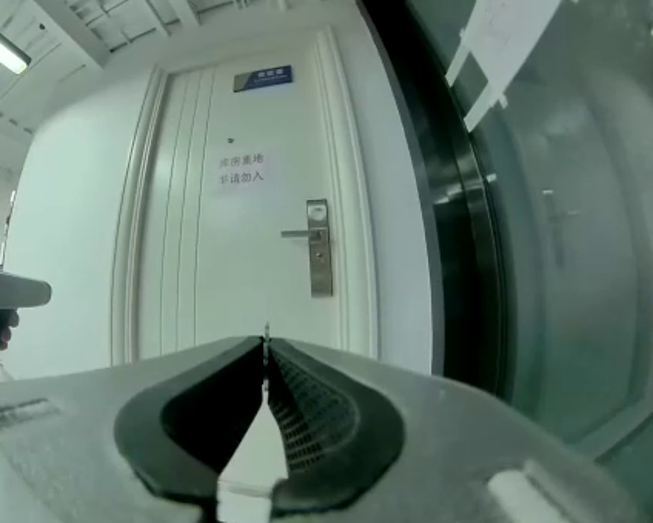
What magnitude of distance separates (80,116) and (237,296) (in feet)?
5.532

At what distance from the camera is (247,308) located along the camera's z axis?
79.6 cm

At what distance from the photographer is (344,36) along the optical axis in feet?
2.775

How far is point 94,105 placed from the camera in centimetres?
80.4

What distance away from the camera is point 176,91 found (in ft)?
2.785

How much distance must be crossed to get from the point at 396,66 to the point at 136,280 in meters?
1.407

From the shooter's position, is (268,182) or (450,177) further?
(268,182)

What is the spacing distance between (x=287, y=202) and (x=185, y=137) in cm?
60.7

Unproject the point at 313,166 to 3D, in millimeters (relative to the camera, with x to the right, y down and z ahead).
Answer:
(-40, -352, 824)

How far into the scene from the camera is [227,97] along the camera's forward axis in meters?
0.846

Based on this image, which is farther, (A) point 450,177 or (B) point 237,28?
(B) point 237,28

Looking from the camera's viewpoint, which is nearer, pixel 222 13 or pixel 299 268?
pixel 299 268

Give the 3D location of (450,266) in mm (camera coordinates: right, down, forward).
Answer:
(372, 24, 695)

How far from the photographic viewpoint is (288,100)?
2.768 ft

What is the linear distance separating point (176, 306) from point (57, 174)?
127.1 cm

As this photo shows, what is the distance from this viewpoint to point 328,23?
856mm

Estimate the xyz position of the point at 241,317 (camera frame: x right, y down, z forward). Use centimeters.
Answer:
(-29.6, 20.9, 79.4)

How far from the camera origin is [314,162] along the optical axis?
0.825m

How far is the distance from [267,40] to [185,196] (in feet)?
3.067

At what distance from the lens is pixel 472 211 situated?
689 mm

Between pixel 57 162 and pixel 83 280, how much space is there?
37.23 inches
